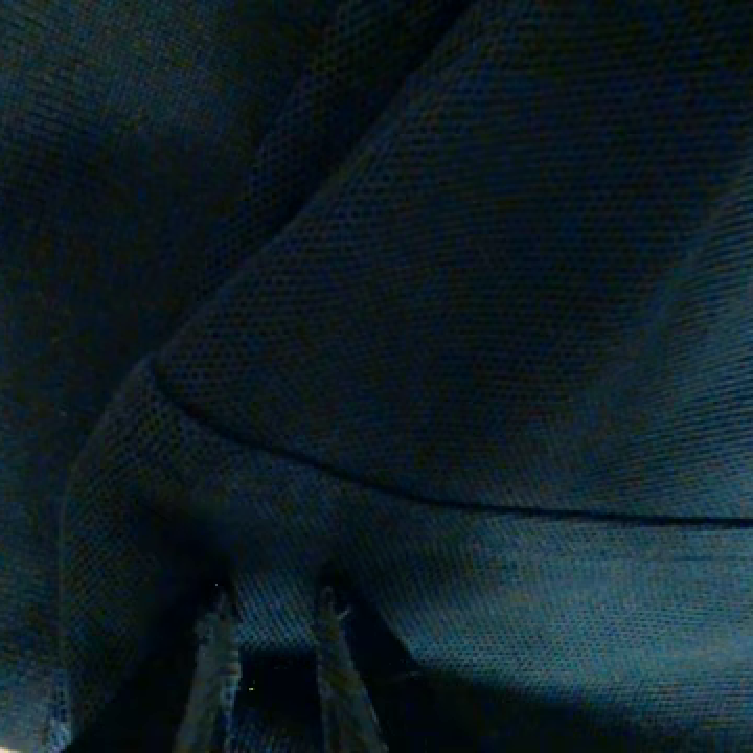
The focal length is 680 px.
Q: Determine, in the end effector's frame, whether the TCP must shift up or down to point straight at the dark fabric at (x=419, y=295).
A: up
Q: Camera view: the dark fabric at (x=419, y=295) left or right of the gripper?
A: right
